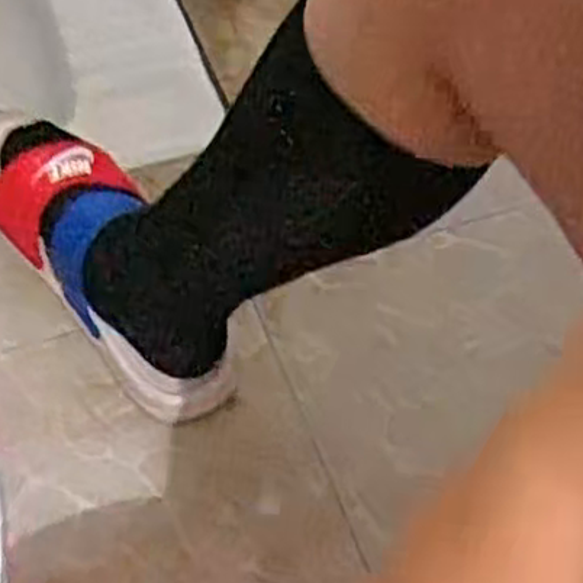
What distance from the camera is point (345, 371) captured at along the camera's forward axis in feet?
2.41

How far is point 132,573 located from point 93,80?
17.02 inches

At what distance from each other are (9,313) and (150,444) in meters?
0.14

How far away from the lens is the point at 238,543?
26.08 inches

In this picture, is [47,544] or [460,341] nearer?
[47,544]

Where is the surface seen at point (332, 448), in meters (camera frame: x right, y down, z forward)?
(0.028, 0.109, 0.706)

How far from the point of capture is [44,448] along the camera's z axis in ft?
2.20

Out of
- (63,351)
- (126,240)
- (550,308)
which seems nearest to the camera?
(126,240)

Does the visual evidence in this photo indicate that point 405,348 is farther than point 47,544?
Yes

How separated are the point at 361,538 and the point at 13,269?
1.029 ft

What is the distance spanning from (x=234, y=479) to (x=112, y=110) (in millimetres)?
363

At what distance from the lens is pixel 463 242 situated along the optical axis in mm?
787

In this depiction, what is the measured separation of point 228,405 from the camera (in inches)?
27.16

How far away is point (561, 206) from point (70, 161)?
0.36 m

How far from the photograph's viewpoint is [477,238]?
79.1 centimetres

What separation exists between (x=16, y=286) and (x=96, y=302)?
0.10 meters

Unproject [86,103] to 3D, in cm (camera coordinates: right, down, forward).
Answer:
(-18.0, -16.5, 87.5)

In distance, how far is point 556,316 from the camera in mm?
778

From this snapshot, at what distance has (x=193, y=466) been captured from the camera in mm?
678

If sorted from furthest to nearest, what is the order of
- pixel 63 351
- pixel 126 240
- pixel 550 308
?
pixel 550 308 → pixel 63 351 → pixel 126 240

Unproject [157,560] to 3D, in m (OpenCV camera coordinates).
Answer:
(-0.087, 0.175, 0.651)

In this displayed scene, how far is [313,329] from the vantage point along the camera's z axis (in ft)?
2.42
